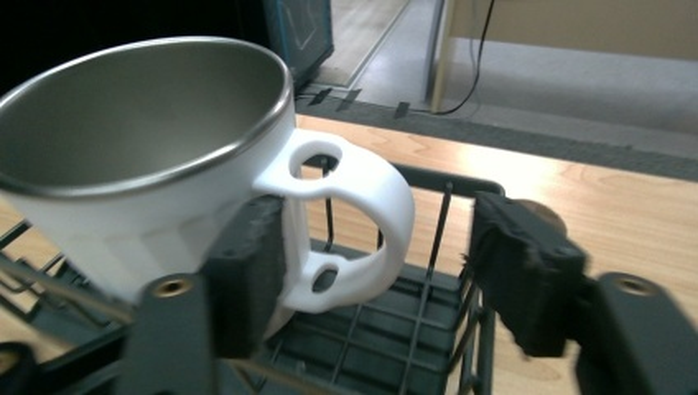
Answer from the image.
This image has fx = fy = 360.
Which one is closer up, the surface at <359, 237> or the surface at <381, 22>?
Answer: The surface at <359, 237>
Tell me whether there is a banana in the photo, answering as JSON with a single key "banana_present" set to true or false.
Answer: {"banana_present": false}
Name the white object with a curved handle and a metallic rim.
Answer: a mug
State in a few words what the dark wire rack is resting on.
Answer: a light wooden surface
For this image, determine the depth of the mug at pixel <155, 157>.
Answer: 151 millimeters
